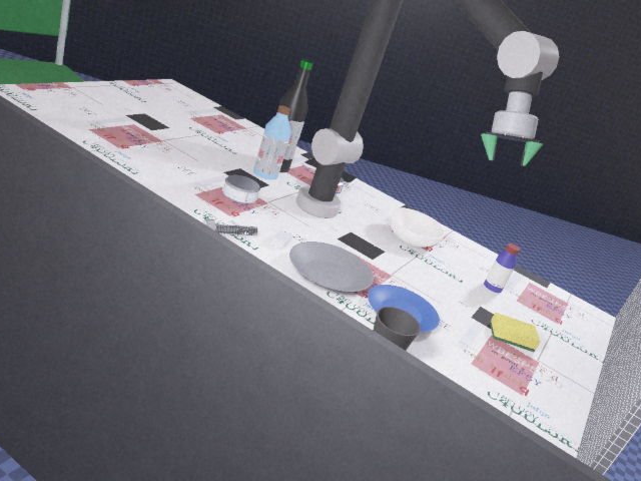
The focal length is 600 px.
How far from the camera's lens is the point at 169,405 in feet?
3.803

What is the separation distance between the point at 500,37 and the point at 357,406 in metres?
0.733

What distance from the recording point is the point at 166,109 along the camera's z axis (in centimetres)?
179.4

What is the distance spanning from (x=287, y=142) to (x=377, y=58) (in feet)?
1.142

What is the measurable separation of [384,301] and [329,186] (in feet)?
1.209

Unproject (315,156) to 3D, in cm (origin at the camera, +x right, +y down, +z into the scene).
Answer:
(-1.0, -19.9, 143.2)

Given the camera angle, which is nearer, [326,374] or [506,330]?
[326,374]

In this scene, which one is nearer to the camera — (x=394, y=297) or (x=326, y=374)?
(x=326, y=374)

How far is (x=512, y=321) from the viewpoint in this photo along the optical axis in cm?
124.9

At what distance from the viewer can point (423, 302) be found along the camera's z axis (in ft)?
4.065

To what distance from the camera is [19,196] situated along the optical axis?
48.70 inches

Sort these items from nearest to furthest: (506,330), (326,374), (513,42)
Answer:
(326,374)
(513,42)
(506,330)

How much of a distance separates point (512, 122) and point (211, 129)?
3.113 ft

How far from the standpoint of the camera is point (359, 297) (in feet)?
3.951

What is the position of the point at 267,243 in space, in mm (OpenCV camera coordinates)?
(-111, 6, 1283)

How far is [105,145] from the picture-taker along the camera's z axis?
145.1 cm

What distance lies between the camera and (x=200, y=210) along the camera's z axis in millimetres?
1315

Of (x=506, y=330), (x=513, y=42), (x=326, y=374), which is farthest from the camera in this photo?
(x=506, y=330)

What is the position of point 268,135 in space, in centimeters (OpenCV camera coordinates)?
(-13.0, -26.5, 152.6)

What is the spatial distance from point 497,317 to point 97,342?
821 millimetres

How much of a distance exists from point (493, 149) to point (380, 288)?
1.171ft

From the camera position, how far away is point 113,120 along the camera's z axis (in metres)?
1.598
